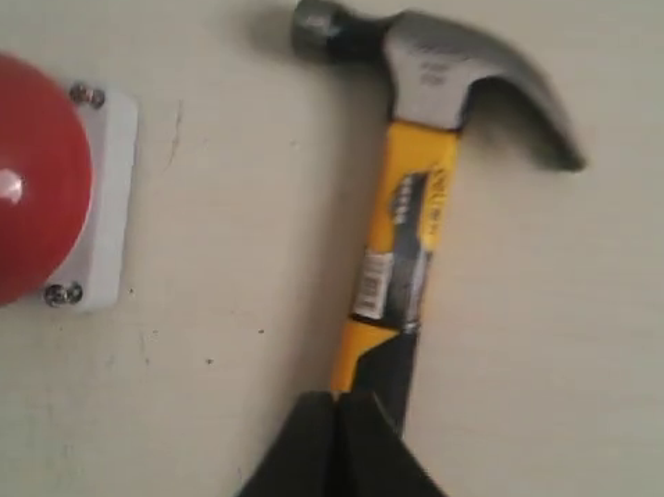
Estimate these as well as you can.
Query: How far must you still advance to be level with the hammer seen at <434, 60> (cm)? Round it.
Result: 14
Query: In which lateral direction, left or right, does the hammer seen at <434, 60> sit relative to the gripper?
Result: right
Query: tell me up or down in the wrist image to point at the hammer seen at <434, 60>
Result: up
